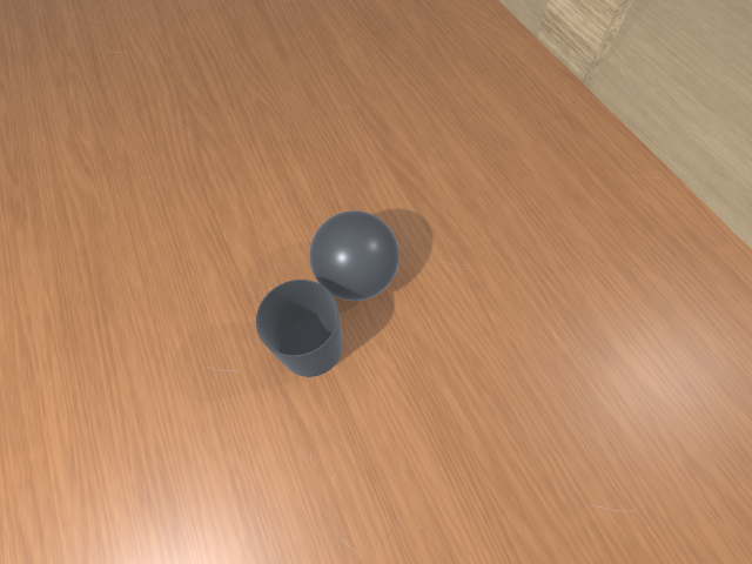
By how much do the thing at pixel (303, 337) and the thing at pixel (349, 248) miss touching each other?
about 1.0 cm

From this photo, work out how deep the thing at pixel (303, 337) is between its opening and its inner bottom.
about 5.9 cm

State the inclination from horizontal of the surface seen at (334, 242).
about 24°

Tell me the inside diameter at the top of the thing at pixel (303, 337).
about 5.5 cm

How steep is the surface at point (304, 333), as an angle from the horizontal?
about 0°

